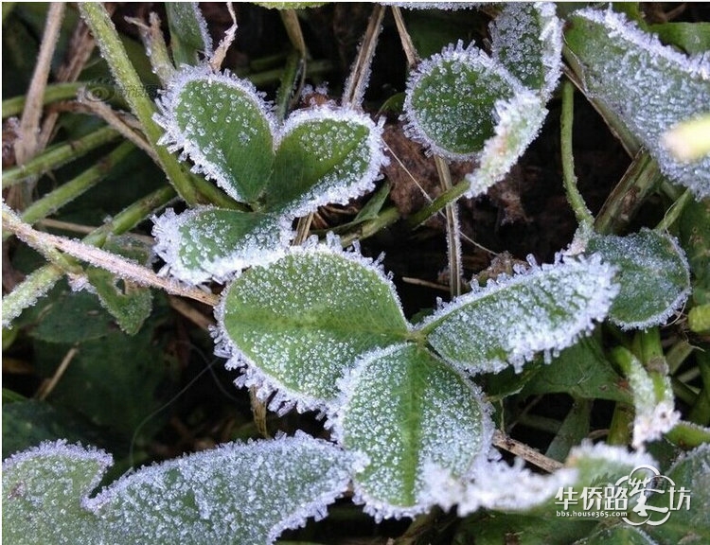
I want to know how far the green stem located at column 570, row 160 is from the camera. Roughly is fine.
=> Along the camera's viewing axis, the green stem located at column 570, row 160 is 13 cm out.
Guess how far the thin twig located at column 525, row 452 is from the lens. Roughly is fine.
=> The scene depth at the thin twig located at column 525, row 452 is 12 cm.
